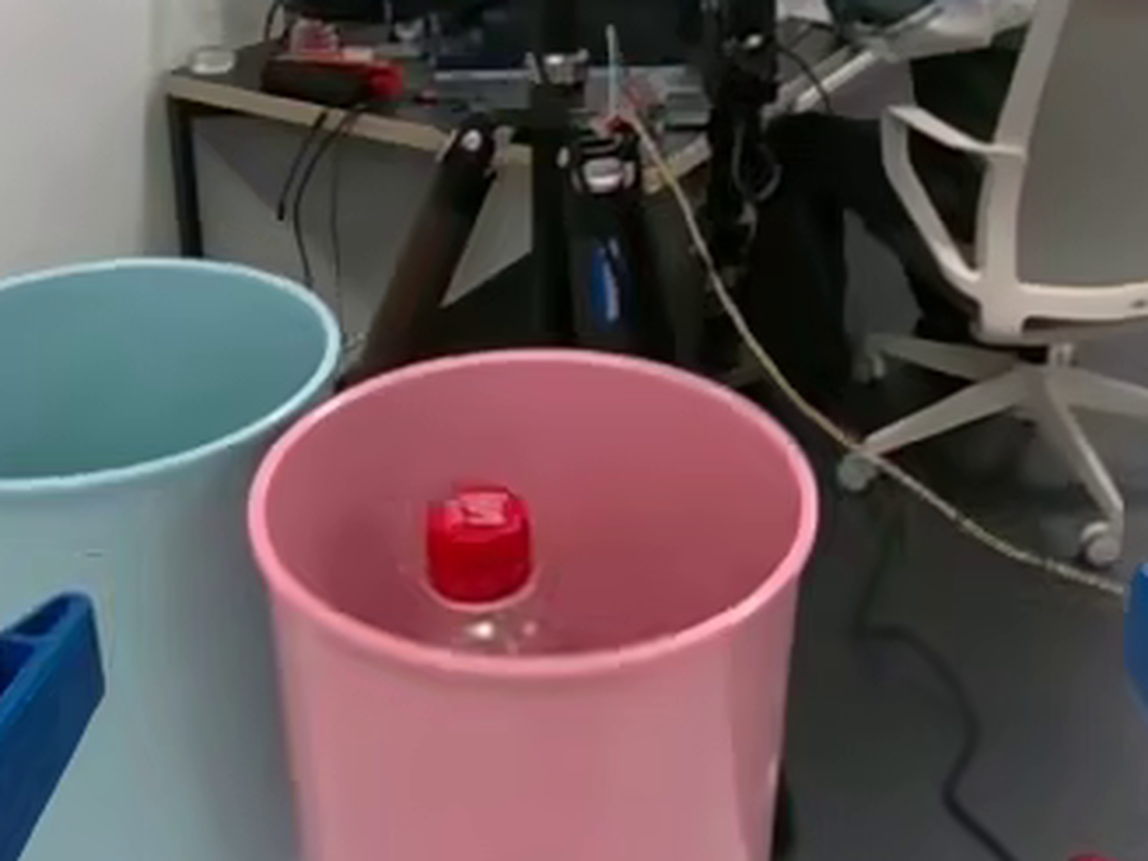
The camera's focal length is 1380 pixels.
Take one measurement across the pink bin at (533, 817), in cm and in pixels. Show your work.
Real size ~ 14.1 cm
Edges: (295, 787), (778, 787)
Size in the image = 778 - 295 = 483 px
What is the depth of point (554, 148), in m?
0.949
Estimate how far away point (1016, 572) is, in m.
2.096
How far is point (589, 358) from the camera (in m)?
0.475
